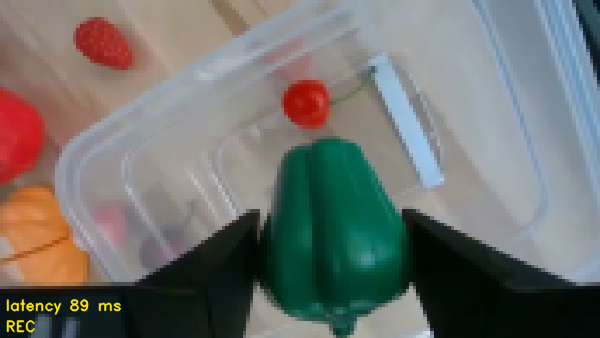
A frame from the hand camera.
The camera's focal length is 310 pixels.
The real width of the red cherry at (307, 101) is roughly 1.0in.
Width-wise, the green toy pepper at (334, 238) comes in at 1.7in.
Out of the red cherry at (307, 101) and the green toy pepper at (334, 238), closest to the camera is the green toy pepper.
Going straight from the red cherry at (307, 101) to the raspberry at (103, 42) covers 4.5in.
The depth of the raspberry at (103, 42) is 6.4in.
